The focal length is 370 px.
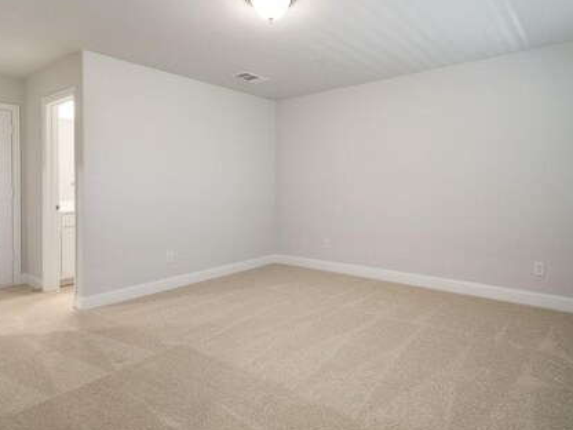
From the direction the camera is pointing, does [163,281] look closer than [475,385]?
No

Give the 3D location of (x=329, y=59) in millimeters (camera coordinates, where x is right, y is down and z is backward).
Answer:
(480, -1697, -3970)

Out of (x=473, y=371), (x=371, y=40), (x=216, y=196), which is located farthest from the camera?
(x=216, y=196)

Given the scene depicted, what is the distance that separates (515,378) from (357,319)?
53.9 inches

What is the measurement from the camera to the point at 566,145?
11.4 ft

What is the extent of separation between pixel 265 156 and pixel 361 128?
1.64 meters

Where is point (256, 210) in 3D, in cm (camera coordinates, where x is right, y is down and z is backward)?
(-45, -8, -574)

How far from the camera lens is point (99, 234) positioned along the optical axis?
3.93 m

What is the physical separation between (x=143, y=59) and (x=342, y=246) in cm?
340

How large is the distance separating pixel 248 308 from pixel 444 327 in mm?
1853

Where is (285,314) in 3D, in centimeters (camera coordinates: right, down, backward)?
(0, 95, -359)

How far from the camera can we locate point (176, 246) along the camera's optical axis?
4.65 m

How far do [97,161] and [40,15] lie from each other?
1.37 metres

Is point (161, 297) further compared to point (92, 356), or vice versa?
point (161, 297)

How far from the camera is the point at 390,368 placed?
2514mm

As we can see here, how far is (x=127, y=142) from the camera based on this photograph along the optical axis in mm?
4102

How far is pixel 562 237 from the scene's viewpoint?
11.6 feet

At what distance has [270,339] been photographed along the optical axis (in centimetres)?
303

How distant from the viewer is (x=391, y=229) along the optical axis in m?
4.76

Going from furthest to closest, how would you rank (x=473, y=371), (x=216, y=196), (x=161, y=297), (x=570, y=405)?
(x=216, y=196)
(x=161, y=297)
(x=473, y=371)
(x=570, y=405)

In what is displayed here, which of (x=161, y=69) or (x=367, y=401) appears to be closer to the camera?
(x=367, y=401)

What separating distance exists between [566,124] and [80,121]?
15.7 feet

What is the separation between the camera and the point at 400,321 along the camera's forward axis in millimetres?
3361
